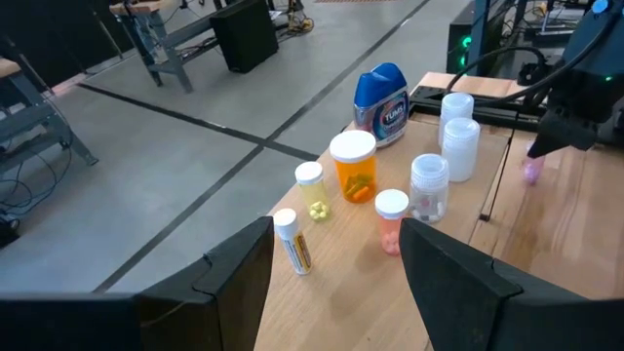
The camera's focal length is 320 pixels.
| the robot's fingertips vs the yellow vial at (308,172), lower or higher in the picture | lower |
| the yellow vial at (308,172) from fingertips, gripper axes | left: 1.6 centimetres; down: 4.2 centimetres; forward: 18.8 centimetres |
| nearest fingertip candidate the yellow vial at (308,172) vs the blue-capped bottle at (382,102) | the yellow vial |
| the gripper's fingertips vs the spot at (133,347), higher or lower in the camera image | higher |
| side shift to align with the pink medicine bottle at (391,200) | right: 5.2 centimetres |
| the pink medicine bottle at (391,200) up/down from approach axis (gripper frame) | down: 4.8 centimetres |
